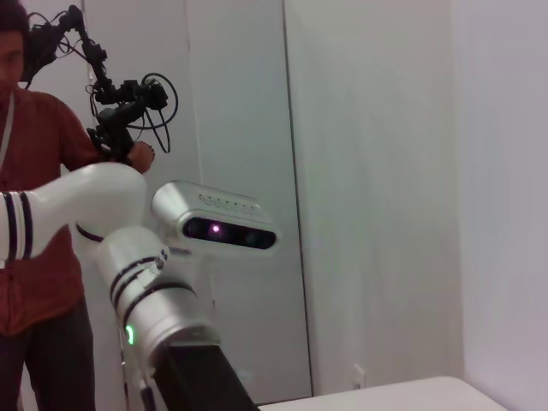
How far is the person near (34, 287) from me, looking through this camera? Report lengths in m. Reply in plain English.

Maybe 1.24 metres.

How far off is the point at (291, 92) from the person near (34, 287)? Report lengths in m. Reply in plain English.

roughly 1.35 metres

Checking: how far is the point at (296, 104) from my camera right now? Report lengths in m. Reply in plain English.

About 2.17 metres.

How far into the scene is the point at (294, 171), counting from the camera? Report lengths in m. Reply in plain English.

Estimated at 2.30 metres.

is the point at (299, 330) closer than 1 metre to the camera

nope

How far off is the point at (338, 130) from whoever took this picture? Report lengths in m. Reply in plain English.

I'd estimate 1.73 metres.

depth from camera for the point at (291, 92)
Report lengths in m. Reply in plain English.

Somewhere near 2.23 metres.

